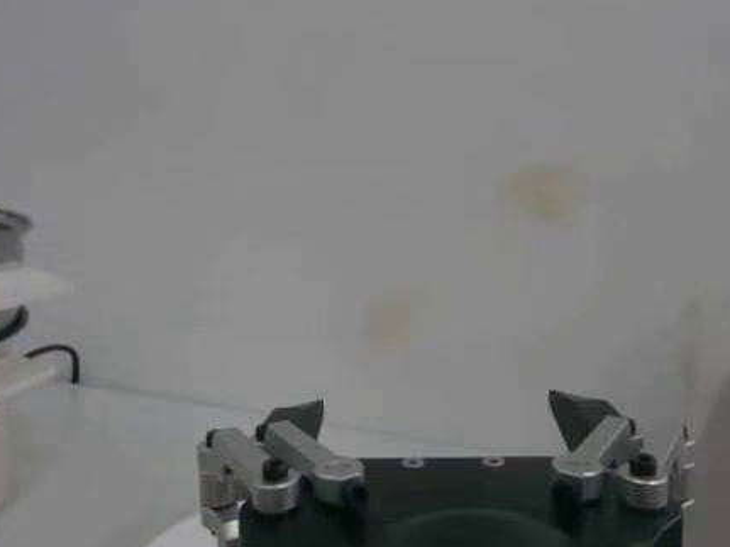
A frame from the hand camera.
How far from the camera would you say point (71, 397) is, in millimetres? 658 millimetres
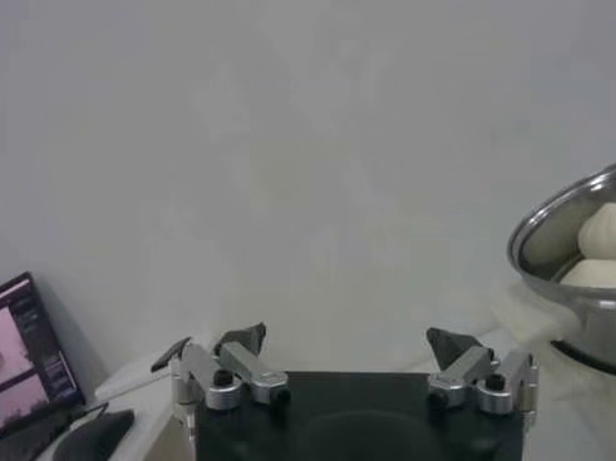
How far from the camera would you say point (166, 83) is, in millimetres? 658 millimetres
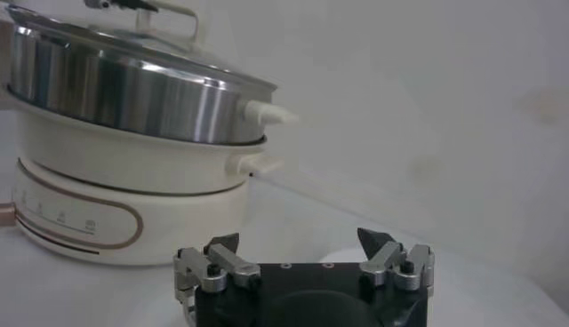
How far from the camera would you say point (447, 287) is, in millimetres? 451 millimetres
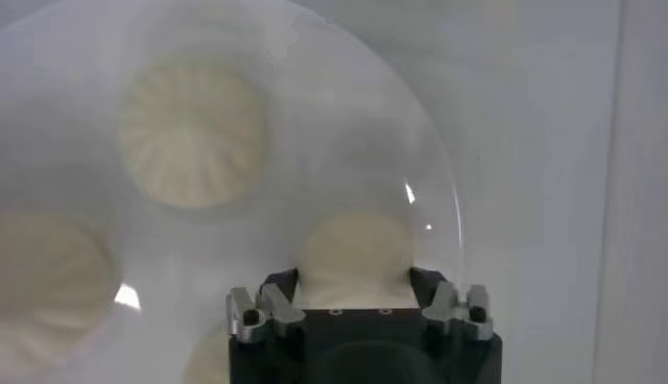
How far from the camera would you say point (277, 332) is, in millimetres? 151 millimetres
